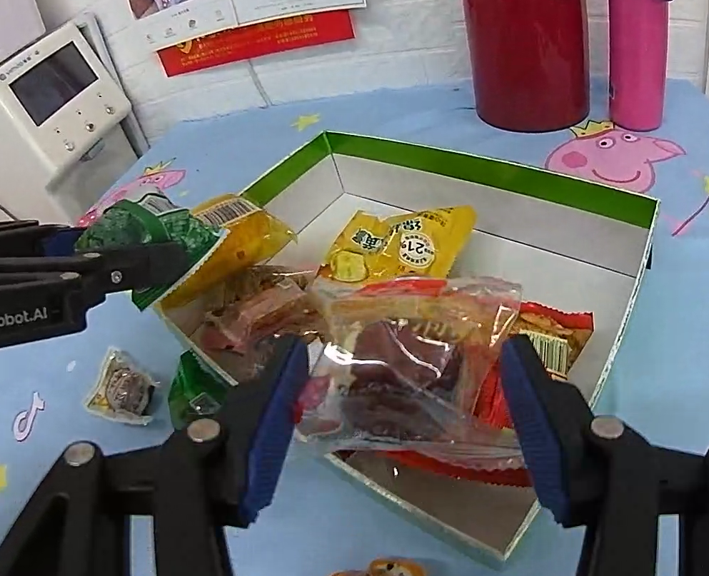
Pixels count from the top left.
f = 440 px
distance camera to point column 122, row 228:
18.6 cm.
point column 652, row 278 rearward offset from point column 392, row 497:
10.3 cm.
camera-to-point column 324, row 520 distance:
21.5 cm.
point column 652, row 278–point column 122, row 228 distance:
32.1 cm.
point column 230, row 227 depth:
26.8 cm.
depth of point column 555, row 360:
17.8 cm.
